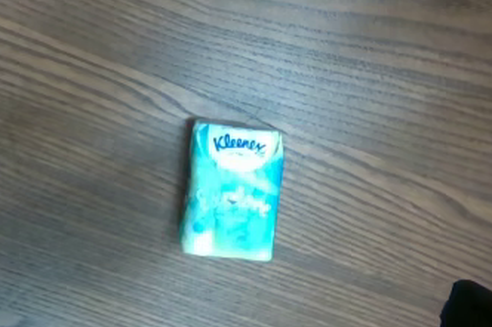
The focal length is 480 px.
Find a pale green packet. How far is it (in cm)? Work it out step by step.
Location: (236, 151)
Edges: (225, 256), (240, 125)
Apparent size = √((240 − 225)² + (256 − 125)²) = 132 px
True size ≈ 7.4 cm
Distance from the camera = focal length × true size ÷ apparent size = 480 × 7.4 ÷ 132 = 26.9 cm
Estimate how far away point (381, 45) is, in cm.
30.5
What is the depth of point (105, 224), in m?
0.289
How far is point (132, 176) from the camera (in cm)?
28.9
